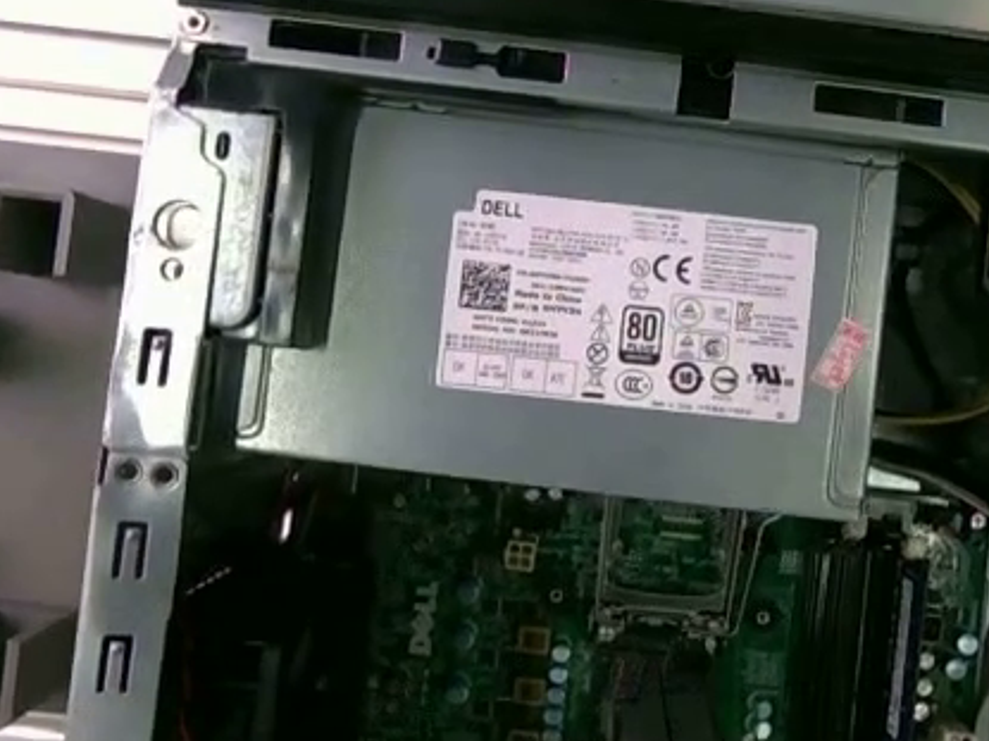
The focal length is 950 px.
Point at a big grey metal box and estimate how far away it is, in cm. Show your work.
Pixel: (587, 303)
Opposite edges: (340, 274), (870, 337)
Apparent span = √((870 - 340)² + (337 - 274)²) = 534 px
Real span ≈ 11.4 cm
Distance = focal length · real span / apparent span = 950 · 11.4 / 534 = 20.3 cm
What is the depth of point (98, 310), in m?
0.350
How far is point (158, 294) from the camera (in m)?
0.186
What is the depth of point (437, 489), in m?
0.342
